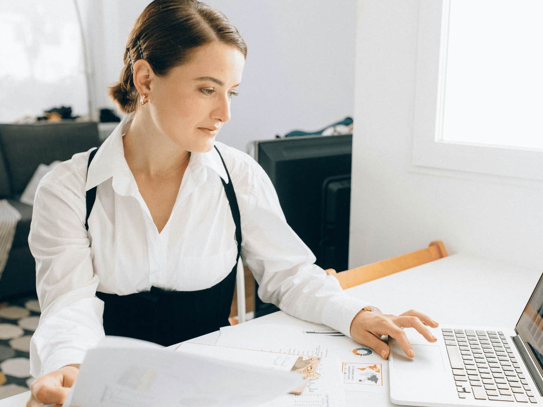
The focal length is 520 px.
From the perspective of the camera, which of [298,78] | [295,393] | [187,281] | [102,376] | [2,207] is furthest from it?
[298,78]

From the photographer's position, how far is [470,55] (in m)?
1.51

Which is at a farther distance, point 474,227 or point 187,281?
point 474,227

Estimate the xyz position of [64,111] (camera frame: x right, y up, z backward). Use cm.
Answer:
(-163, 72, -411)

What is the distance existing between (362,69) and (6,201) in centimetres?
260

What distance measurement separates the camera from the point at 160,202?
1.19 metres

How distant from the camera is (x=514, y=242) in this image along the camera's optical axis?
1.42 metres

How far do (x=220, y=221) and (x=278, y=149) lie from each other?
0.47m

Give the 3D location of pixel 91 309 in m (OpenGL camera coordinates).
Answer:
(-0.36, -0.21, -1.03)

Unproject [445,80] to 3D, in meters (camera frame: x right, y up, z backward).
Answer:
(0.52, 0.36, -1.51)

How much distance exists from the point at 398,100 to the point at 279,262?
2.40 ft

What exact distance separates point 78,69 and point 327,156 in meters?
3.41

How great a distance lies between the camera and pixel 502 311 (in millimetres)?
1131

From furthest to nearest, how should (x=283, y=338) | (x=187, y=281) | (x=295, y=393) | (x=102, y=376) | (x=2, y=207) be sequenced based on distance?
1. (x=2, y=207)
2. (x=187, y=281)
3. (x=283, y=338)
4. (x=295, y=393)
5. (x=102, y=376)

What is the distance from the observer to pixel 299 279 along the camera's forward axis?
3.84 feet

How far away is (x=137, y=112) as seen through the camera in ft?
3.96

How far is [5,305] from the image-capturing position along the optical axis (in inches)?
117

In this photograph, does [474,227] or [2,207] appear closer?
[474,227]

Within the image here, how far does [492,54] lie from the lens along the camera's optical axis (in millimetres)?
1486

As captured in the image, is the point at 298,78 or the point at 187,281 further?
the point at 298,78

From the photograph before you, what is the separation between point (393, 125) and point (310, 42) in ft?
7.14

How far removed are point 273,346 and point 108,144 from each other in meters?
0.58

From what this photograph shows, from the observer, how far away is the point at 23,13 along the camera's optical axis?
414cm
